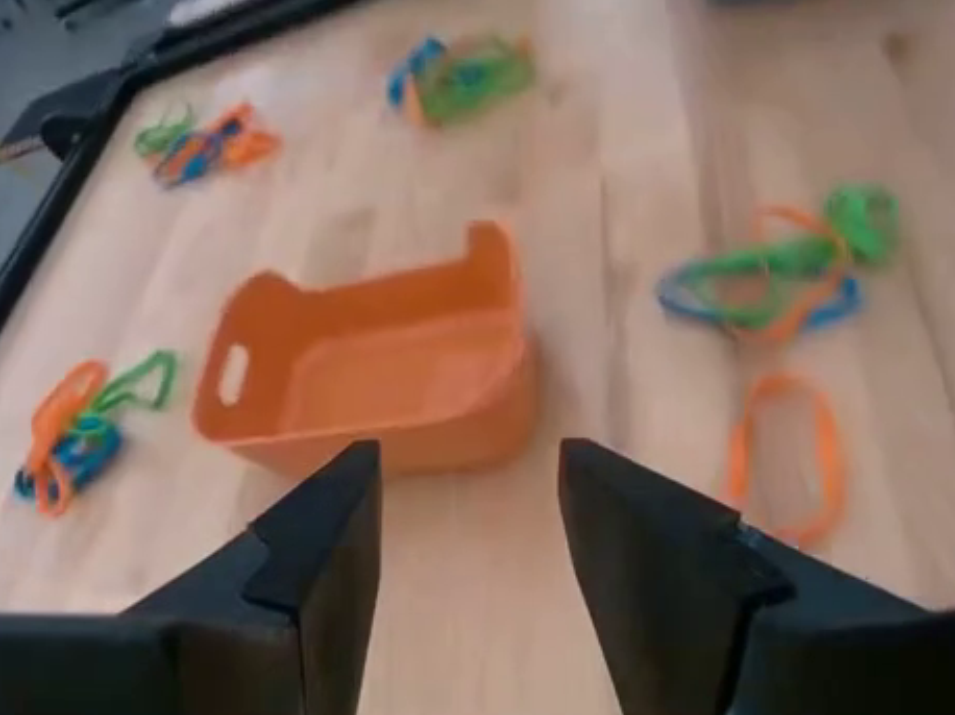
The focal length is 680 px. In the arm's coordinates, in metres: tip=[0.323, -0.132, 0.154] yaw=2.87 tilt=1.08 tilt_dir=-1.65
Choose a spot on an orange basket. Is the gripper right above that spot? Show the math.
Orange basket: at (365, 376)
Spot straight below the gripper: (601, 707)
Offset right in the picture ~ -0.091 m
Offset up in the picture ~ 0.165 m
Picture right, in the arm's axes = (cos(yaw), sin(yaw)) = (cos(2.87), sin(2.87)) = (-0.963, 0.268)
Picture up, in the arm's axes = (-sin(yaw), cos(yaw)) = (-0.268, -0.963)
Move = offset right * picture right + offset up * picture up = -0.091 * (-0.963, 0.268) + 0.165 * (-0.268, -0.963) = (0.043, -0.183) m
Target = tip + move = (0.323, -0.132) + (0.043, -0.183) = (0.366, -0.315) m
Distance to move = sqrt(0.043**2 + (-0.183)**2) = 0.188 m
Lined up (within 0.02 m)? 0.188 >= 0.02, so no
